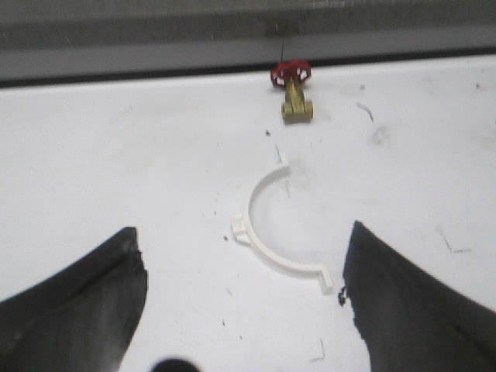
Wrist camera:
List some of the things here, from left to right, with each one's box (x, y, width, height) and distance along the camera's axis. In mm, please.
white curved plastic bracket: [231, 151, 101, 143], 365 mm
brass valve: [270, 60, 43, 62], 464 mm

